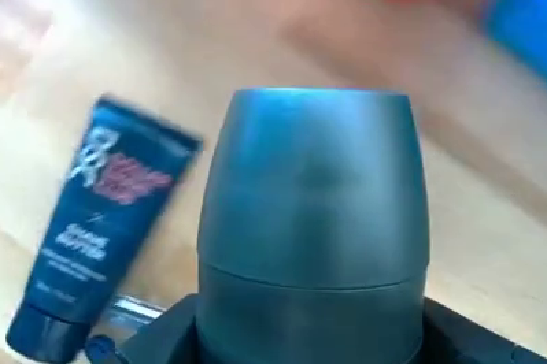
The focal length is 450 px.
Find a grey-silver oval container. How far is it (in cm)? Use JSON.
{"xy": [310, 203], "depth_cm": 7.1}
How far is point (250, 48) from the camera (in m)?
0.173
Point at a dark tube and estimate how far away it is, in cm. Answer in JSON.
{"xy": [98, 230], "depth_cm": 17.1}
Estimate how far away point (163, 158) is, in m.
0.175
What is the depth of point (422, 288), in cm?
8.1
